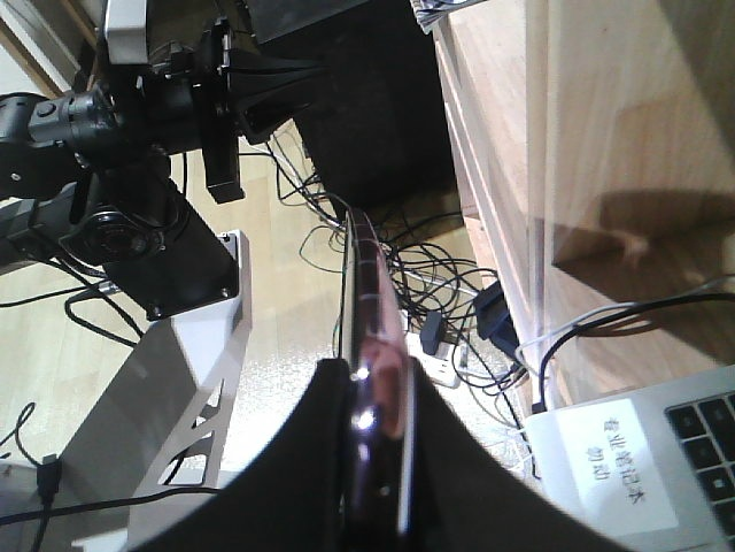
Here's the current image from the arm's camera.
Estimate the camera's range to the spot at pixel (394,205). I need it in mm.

1521mm

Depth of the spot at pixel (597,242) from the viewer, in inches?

17.4in

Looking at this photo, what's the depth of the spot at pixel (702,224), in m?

0.441m

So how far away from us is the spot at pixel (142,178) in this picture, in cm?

39.9cm

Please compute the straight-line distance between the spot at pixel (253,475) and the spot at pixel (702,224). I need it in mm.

461mm

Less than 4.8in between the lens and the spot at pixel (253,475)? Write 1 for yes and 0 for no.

1

